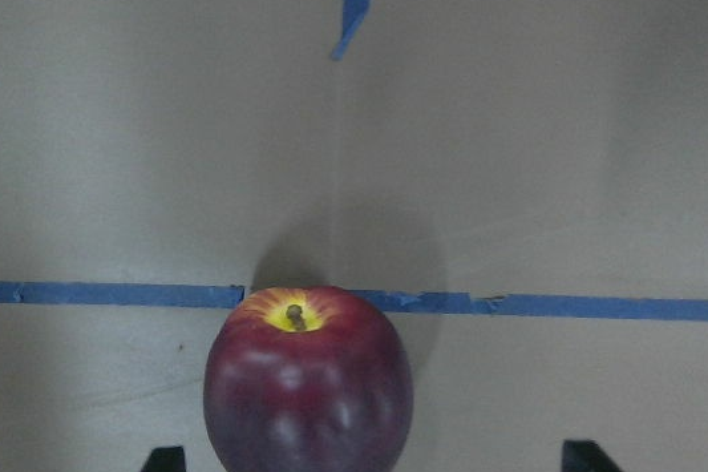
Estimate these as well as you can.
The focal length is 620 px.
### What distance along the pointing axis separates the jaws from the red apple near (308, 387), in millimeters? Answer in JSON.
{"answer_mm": 43}

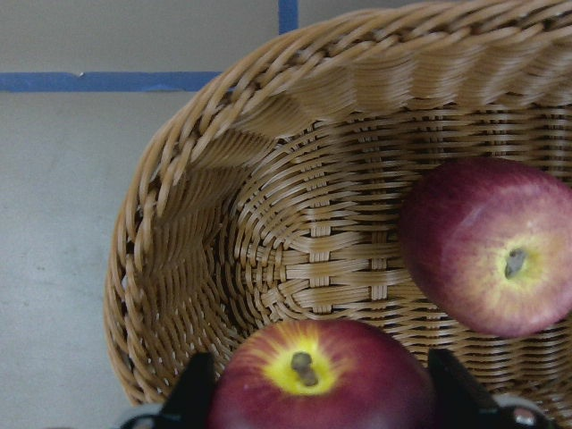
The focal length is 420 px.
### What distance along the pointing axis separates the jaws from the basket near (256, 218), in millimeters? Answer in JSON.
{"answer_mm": 68}

